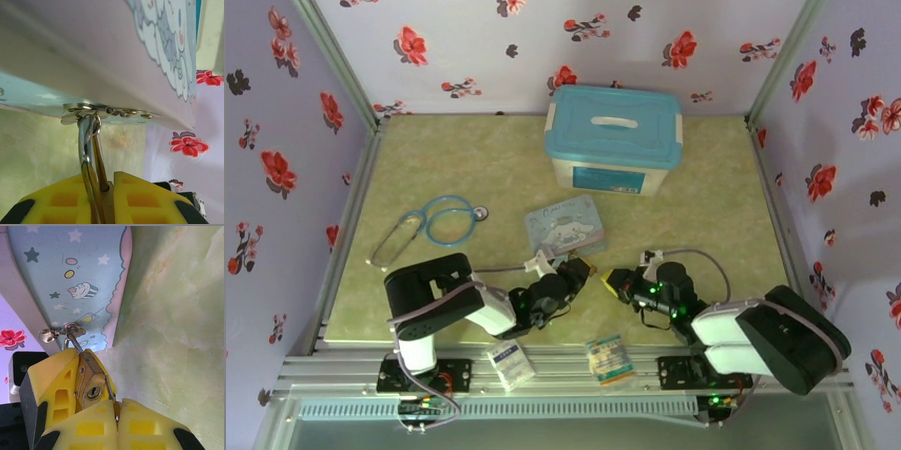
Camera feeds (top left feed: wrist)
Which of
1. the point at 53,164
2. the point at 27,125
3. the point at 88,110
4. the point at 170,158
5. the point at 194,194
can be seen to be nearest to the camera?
the point at 88,110

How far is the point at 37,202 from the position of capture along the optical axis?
0.199ft

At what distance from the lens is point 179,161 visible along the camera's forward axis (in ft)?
2.030

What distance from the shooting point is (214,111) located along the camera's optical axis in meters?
0.654

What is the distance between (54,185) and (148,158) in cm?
61.0

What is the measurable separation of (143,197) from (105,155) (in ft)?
0.620

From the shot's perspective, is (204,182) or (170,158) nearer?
(204,182)

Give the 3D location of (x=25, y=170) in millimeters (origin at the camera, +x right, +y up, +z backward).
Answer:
(-57, -38, -116)

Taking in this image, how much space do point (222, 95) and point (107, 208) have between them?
2.374 feet

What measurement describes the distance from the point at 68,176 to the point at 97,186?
0.111m

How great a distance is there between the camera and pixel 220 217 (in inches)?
20.95

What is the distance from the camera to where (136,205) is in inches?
2.69

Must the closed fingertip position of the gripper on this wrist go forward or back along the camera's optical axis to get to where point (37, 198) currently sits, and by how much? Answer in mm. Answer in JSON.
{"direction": "back", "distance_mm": 32}

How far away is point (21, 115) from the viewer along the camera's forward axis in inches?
4.43

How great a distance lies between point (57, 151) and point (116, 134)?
0.164m

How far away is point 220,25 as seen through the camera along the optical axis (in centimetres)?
24.3

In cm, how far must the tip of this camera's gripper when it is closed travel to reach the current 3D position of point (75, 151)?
8.9

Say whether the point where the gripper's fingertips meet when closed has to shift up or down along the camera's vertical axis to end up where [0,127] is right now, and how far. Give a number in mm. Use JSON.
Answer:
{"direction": "up", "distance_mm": 21}

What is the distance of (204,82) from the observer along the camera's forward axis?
2.317 feet

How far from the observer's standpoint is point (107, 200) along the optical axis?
0.071m

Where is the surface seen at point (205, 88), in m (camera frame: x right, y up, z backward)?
(0.346, 0.085, -0.695)

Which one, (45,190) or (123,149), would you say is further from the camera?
(123,149)

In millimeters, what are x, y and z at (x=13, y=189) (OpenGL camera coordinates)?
(-60, -47, -107)

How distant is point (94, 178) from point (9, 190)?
7.3 cm

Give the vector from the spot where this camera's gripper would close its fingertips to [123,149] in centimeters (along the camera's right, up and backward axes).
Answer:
(2.7, -4.1, -25.7)

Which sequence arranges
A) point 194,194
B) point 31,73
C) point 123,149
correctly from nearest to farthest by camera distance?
point 31,73
point 194,194
point 123,149

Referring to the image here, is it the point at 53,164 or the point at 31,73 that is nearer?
the point at 31,73
